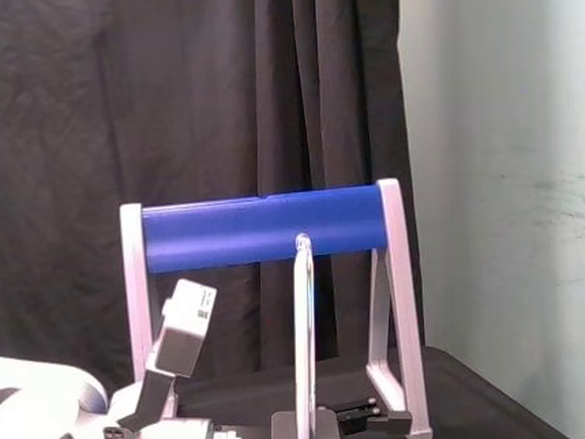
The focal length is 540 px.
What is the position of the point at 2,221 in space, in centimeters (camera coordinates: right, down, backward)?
(-70.8, 0.5, -127.6)

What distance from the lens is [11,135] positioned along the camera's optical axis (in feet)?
4.100

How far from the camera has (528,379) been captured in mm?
1068

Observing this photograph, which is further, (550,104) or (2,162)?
(2,162)

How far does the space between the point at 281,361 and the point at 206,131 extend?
53.4 cm

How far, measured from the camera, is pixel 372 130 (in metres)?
0.922

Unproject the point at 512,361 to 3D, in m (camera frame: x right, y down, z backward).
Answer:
(0.450, 0.293, -1.109)

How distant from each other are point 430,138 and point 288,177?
1.341ft

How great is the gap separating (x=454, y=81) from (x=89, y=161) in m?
0.843

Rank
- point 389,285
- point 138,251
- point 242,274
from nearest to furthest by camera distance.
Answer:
point 138,251, point 389,285, point 242,274

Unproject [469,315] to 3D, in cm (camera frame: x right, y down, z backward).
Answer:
(40.5, 22.1, -123.9)

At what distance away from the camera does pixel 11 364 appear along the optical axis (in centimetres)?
42.8

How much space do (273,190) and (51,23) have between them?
65.1 cm

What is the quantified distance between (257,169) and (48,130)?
528 mm

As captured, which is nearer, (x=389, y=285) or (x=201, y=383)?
(x=389, y=285)

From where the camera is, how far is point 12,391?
399 millimetres

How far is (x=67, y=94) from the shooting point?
122.8cm

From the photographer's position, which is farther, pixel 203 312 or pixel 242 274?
pixel 242 274

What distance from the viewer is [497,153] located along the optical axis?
106.2 cm

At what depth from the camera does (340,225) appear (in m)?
0.582

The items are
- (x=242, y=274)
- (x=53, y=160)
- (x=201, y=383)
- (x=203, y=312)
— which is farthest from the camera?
(x=53, y=160)

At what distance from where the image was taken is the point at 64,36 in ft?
3.954

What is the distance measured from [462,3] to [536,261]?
1.741 ft
